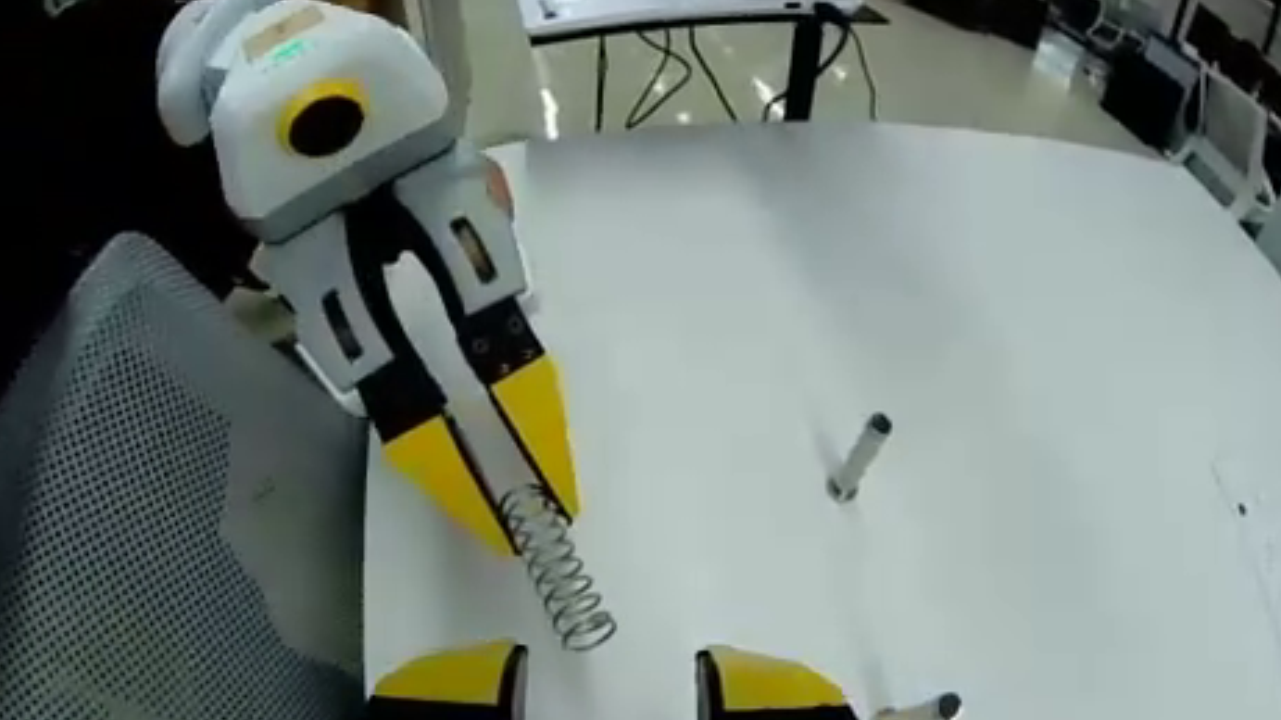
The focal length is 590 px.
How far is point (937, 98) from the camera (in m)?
2.437
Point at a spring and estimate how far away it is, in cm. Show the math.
Location: (534, 521)
Edges: (517, 488), (594, 645)
Apparent size = sqrt((594 - 517)**2 + (645 - 488)**2) = 175 px
Physical size ~ 5.2 cm
Distance from the camera = focal length * physical size / apparent size = 590 * 5.2 / 175 = 17.5 cm
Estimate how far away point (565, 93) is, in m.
2.360
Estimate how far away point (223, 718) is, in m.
0.180
